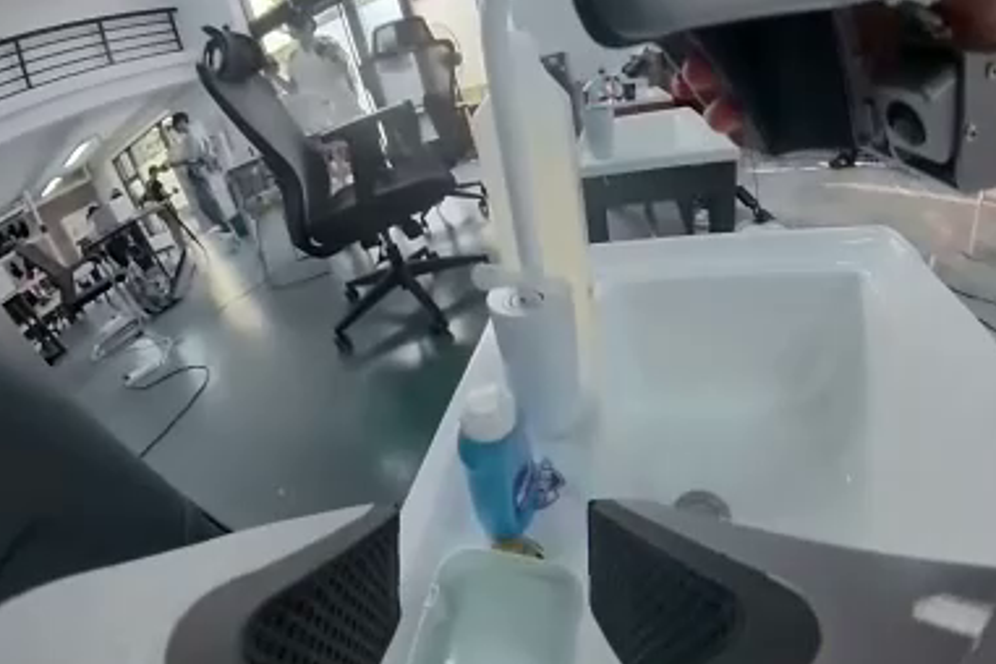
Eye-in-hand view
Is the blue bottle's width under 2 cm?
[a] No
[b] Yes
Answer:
[a] No
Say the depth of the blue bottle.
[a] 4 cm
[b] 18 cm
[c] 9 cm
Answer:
[b] 18 cm
